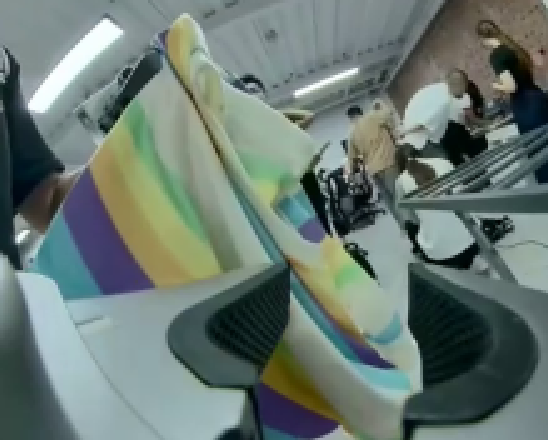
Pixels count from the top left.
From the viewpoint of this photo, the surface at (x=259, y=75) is 2.8m away.
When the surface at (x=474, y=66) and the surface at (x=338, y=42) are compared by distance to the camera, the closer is the surface at (x=474, y=66).
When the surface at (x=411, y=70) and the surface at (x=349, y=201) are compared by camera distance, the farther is the surface at (x=411, y=70).
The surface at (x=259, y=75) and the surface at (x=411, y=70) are 2.8m apart.
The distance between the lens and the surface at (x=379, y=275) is 1.8m.
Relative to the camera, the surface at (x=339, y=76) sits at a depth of 2.8m.
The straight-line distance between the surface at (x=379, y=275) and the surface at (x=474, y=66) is 2.8m.
